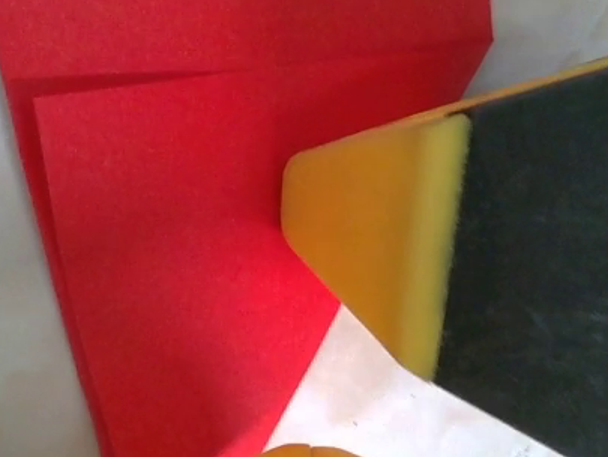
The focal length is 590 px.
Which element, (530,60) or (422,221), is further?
(530,60)

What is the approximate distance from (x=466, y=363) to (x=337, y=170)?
0.03 metres

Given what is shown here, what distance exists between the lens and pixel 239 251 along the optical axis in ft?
0.34

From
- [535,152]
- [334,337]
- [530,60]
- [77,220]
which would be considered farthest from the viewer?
[530,60]

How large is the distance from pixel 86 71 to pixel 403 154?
0.05m

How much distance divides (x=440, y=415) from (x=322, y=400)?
3.7 centimetres

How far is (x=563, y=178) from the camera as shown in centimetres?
6.1

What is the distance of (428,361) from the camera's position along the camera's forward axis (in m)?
0.07

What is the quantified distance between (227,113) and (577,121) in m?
0.06

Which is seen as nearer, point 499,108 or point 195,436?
point 499,108

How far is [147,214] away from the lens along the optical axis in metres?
0.09

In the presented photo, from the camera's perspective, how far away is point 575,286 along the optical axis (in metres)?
0.06

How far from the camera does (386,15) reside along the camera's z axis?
112 mm

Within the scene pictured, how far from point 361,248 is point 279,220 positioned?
0.095 ft

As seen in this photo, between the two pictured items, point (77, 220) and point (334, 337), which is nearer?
point (77, 220)

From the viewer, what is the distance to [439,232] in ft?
0.22

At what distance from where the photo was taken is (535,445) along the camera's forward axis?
16.3 centimetres

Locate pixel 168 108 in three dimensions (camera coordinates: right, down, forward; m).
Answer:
(-0.021, -0.018, 0.092)

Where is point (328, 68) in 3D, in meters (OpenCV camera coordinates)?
(0.004, -0.028, 0.107)

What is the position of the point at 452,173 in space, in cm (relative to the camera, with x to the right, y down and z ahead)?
(1.6, -0.6, 6.5)

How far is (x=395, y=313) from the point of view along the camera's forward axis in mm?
73

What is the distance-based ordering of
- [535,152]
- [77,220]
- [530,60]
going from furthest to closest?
[530,60]
[77,220]
[535,152]

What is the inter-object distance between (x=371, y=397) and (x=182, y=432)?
0.04m
